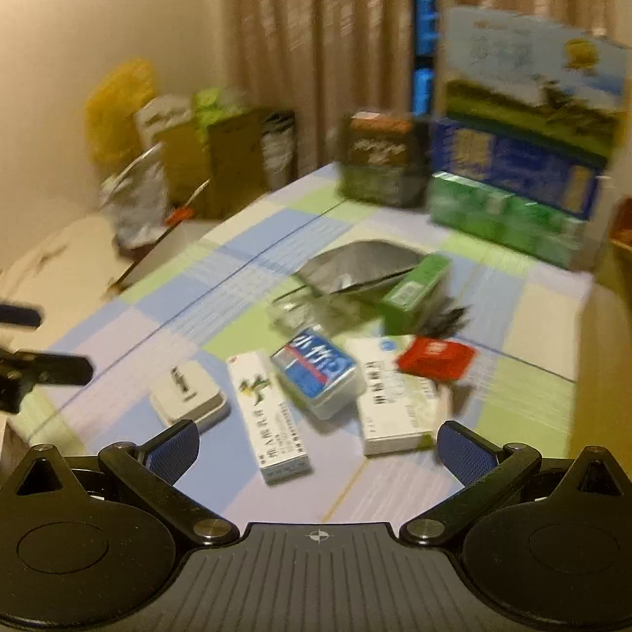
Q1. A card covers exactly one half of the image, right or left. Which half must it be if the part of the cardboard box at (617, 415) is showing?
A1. left

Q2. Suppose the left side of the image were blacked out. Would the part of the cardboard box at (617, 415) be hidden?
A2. no

